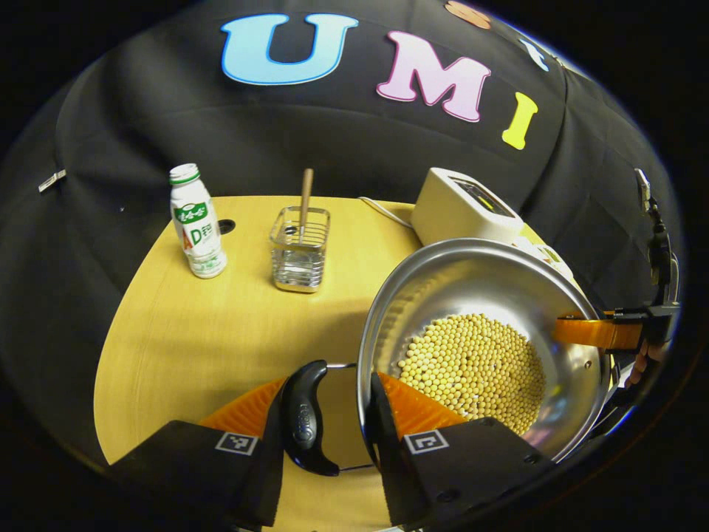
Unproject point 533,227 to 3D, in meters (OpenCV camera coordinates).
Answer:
(0.926, -0.225, 0.955)

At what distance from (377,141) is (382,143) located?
1.6 centimetres

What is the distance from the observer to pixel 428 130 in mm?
590

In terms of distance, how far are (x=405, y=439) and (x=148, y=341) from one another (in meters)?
0.331

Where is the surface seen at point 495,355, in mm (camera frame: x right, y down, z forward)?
(146, 100, 195)

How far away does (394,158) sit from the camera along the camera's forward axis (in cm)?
65.4

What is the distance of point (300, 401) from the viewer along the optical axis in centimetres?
9.4

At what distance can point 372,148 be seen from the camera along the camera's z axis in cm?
61.5

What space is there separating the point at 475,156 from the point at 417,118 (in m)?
0.285

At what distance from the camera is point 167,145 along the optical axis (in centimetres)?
38.5

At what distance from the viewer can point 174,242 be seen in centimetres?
36.5

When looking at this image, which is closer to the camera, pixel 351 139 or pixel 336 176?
pixel 351 139

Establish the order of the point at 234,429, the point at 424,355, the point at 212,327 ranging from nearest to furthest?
the point at 234,429, the point at 424,355, the point at 212,327

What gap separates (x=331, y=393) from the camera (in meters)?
0.234

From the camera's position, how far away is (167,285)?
29.1 cm

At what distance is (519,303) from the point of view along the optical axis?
22.6cm

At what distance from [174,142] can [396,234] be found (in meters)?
0.621

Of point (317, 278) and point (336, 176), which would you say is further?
point (336, 176)

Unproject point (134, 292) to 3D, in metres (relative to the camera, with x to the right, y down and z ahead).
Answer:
(-0.347, 0.047, 0.257)

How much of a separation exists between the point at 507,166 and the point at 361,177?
2.072 ft

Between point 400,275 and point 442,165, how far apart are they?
71.6cm

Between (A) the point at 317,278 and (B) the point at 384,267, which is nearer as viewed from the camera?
(A) the point at 317,278

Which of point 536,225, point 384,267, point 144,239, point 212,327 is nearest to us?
point 212,327
